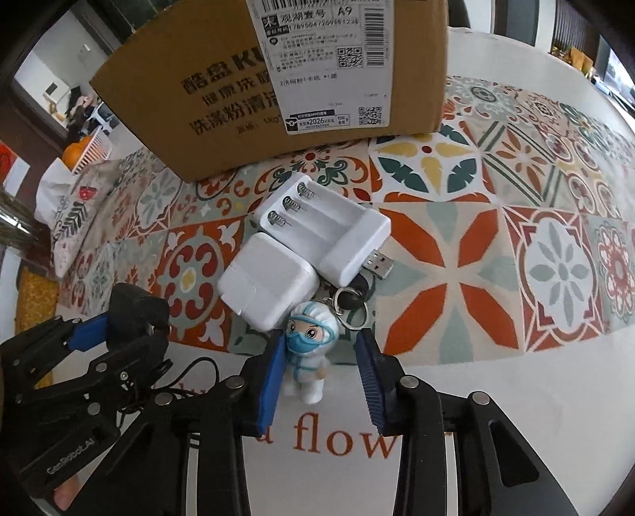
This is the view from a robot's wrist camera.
What distance separates the surface at column 349, row 156 from the camera (cm)? Leave out the unit.
17.1
From the camera's point of view, is the small white medic figurine keychain near column 310, row 349 or the USB plug near column 379, row 264 farther away?
USB plug
Give me the range from the camera to the surface at column 495, row 162. Give it in cm. Leave out the unit.
14.0
how far away is the patterned tablecloth near column 496, row 238 from the camera in this shot
Give it in cm. Leave out the unit.
12.5
Let me check the distance from the surface at column 268, row 255 to the surface at column 349, row 156. Give it in cm. Leave out the unit.
10.3
Estimate the distance between the camera and the large cardboard box near column 278, row 79. Give it in cm. Leave out the unit.
11.4
